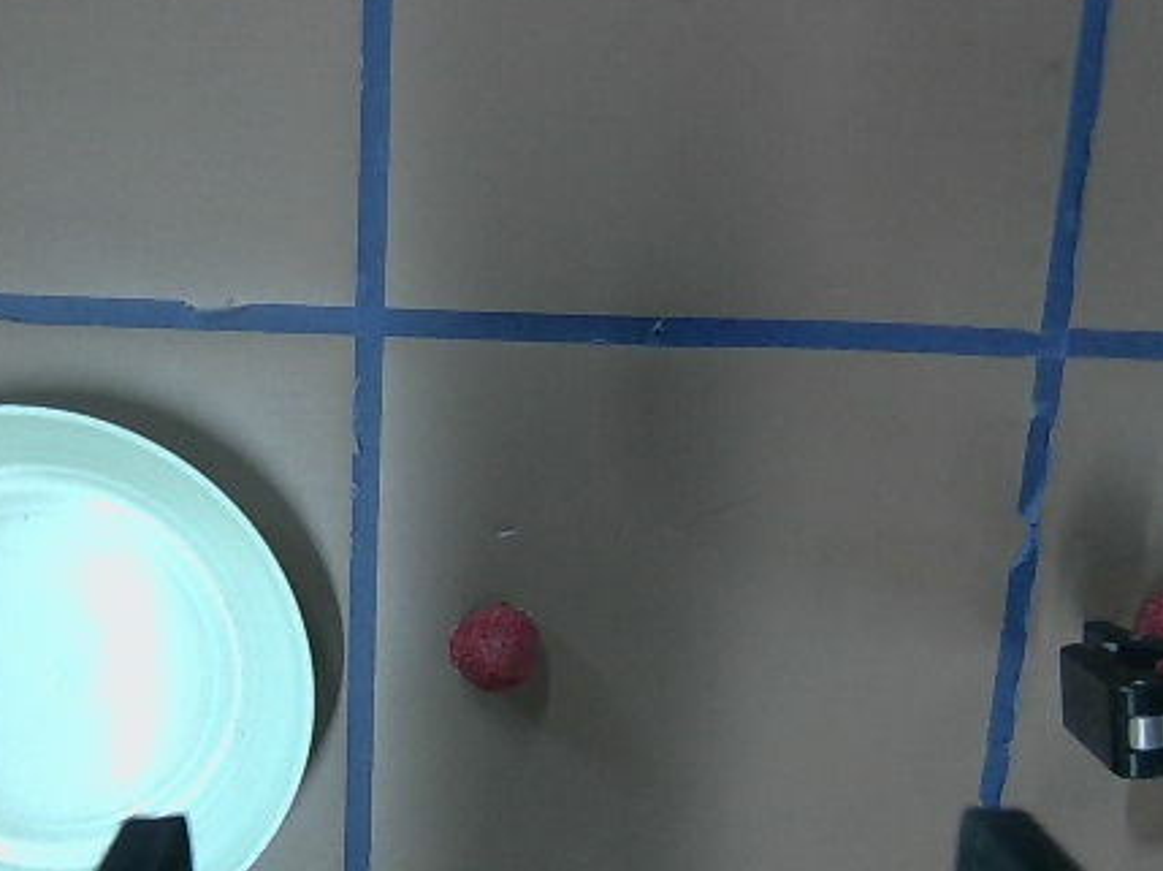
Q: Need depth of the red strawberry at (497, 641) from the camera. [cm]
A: 43.6 cm.
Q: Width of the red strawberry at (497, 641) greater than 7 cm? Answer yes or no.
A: No.
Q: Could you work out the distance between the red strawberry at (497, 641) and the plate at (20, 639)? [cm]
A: 17.1 cm.
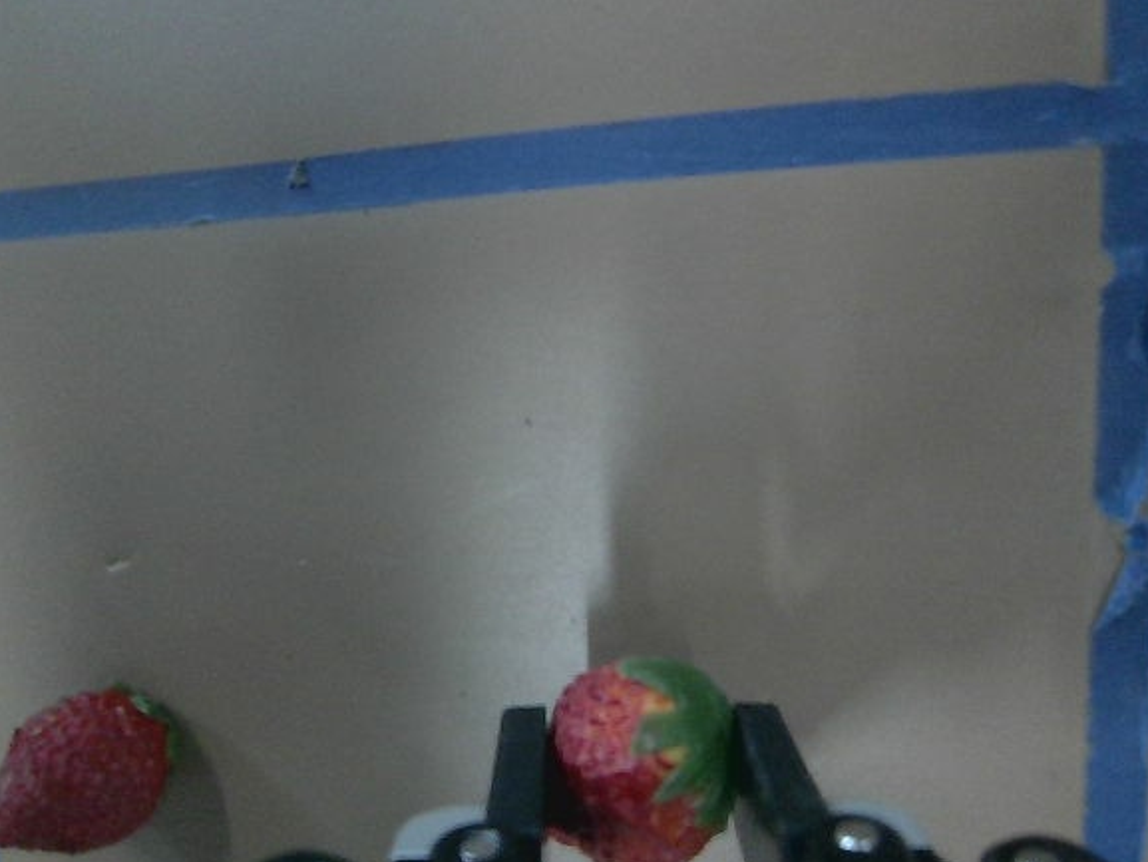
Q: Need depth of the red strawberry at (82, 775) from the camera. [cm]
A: 17.4 cm.
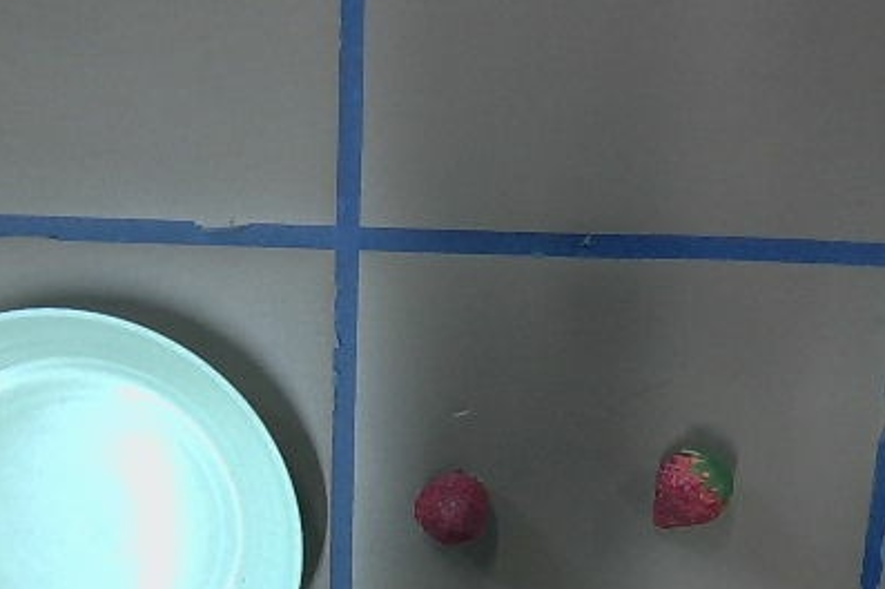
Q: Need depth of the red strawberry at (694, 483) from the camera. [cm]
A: 42.8 cm.
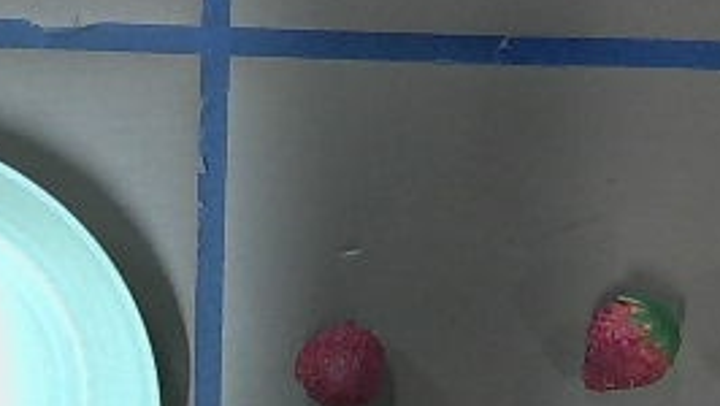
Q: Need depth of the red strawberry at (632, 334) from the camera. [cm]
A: 43.1 cm.
